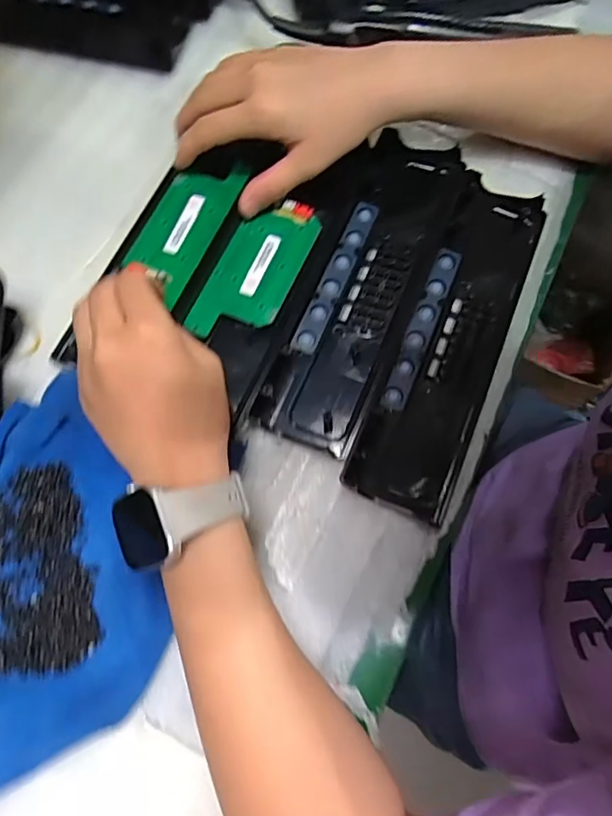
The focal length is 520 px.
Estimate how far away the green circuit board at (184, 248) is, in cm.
37.2
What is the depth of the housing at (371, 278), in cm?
36.0
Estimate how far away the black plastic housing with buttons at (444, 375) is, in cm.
34.7
